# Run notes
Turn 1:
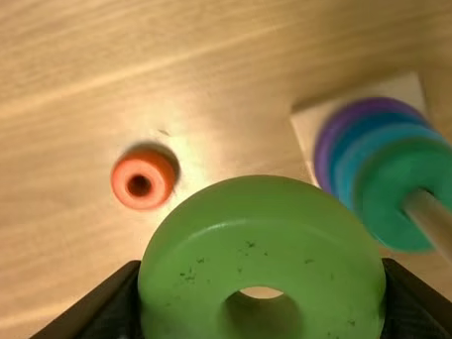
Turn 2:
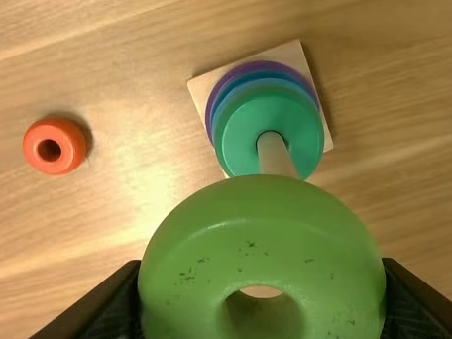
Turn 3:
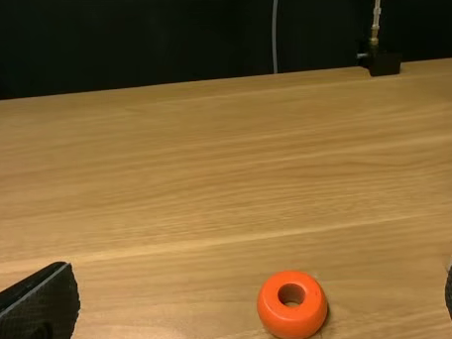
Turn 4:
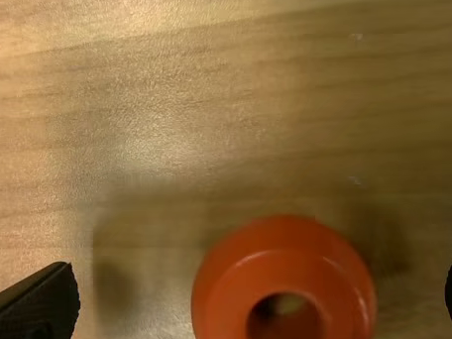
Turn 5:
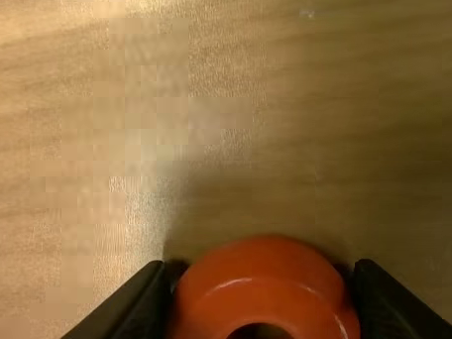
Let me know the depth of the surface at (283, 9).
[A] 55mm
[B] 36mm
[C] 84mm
C
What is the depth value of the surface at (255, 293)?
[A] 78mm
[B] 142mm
A
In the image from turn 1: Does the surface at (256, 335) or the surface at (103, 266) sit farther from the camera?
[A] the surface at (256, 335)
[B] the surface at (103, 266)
B
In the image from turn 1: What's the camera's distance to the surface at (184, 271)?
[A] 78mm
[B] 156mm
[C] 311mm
A
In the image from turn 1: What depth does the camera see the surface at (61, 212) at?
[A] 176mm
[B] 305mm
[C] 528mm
B
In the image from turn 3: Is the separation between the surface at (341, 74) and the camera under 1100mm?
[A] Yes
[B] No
A
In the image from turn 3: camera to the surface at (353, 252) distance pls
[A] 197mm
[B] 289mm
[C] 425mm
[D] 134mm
B
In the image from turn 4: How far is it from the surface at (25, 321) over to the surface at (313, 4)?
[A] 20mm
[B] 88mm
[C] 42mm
B
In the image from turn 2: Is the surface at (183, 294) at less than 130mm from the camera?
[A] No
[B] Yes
B
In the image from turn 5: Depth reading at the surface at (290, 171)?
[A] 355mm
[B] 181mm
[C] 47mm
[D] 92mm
D
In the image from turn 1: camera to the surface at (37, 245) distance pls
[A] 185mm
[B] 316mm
B
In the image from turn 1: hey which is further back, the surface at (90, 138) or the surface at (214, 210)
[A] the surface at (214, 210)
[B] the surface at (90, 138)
B
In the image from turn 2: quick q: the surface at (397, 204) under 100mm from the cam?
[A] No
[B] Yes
A
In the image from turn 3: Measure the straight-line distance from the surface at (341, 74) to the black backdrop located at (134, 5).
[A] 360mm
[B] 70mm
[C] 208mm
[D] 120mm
A
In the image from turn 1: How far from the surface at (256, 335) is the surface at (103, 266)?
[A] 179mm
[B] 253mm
B
